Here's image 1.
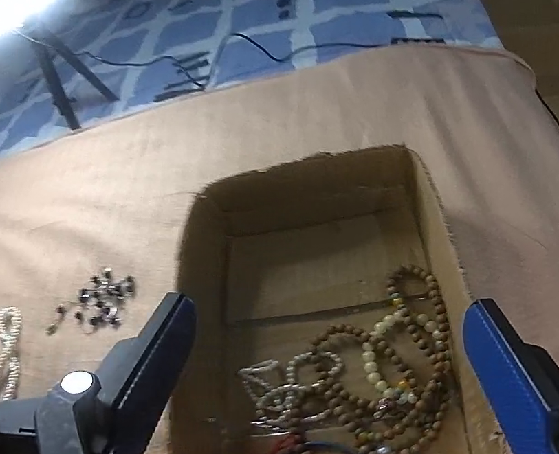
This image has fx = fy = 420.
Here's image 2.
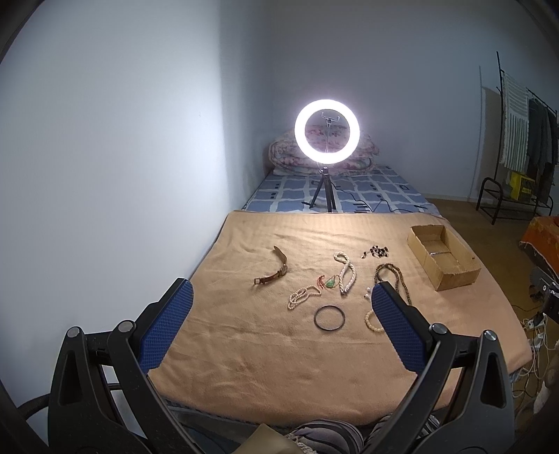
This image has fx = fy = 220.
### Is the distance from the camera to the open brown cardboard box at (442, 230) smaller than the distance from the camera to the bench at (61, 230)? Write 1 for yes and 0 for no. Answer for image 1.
1

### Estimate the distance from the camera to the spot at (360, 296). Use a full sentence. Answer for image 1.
The spot at (360, 296) appears at a camera distance of 29.2 centimetres.

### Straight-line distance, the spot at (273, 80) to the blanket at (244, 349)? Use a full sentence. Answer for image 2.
The spot at (273, 80) and the blanket at (244, 349) sit about 187.4 centimetres from each other.

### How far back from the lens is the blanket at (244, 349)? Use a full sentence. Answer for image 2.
From the lens, the blanket at (244, 349) is about 37.8 centimetres away.

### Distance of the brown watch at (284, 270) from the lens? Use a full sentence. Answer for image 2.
The distance from the camera to the brown watch at (284, 270) is 58.4 centimetres.

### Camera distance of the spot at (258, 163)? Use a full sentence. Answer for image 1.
Seen from the camera, the spot at (258, 163) lies at a depth of 40.5 centimetres.

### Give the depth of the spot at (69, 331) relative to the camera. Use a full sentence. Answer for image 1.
The z-distance from the camera to the spot at (69, 331) is 35.5 centimetres.

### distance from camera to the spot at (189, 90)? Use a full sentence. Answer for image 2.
The distance between the lens and the spot at (189, 90) is 51.3 centimetres.

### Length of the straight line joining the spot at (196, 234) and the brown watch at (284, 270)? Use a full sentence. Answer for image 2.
The actual distance between the spot at (196, 234) and the brown watch at (284, 270) is close to 29.2 centimetres.

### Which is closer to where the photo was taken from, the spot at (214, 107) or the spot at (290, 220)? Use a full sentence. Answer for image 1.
In the depth comparison of the spot at (214, 107) and the spot at (290, 220), the closer one is the spot at (290, 220).

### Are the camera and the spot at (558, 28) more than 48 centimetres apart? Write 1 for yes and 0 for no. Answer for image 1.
1

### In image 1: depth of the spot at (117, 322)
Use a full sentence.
The distance between the lens and the spot at (117, 322) is 34.6 centimetres.

